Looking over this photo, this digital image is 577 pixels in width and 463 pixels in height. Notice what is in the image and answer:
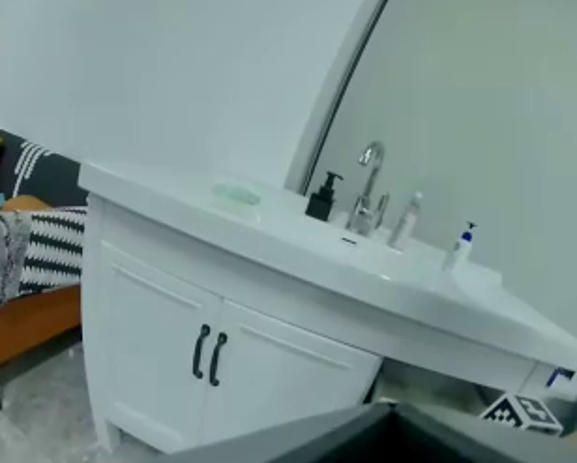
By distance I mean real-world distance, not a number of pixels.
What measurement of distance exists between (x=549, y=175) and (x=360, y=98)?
0.828 meters

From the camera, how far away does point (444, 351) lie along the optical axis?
0.389 metres

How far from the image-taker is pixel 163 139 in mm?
1054

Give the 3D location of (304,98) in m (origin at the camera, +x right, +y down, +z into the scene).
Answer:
(0.032, -0.420, 0.886)

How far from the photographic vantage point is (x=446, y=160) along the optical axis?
0.938 meters

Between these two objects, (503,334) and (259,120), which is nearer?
(503,334)

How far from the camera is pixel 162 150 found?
1.061 m

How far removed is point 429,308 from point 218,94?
950 millimetres

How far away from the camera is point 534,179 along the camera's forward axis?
0.829 metres

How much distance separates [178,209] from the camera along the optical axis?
1.540ft

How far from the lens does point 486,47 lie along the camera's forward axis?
0.836m

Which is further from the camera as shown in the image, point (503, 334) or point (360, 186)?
point (360, 186)

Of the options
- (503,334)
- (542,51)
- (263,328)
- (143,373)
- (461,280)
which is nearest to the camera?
(503,334)

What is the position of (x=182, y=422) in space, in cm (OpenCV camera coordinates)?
(-26.4, 40.7, 57.4)

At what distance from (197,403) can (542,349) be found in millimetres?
676

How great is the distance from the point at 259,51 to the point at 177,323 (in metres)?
0.854

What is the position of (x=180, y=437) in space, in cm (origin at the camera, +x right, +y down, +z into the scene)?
(-28.3, 45.6, 58.2)

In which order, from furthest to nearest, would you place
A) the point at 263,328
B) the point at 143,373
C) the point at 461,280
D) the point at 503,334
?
the point at 461,280
the point at 143,373
the point at 263,328
the point at 503,334

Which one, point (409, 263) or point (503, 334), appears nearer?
point (503, 334)

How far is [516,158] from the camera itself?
847mm

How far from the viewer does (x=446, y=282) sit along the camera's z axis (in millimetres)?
618

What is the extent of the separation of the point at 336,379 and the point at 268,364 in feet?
0.408

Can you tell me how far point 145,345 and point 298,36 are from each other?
959 millimetres
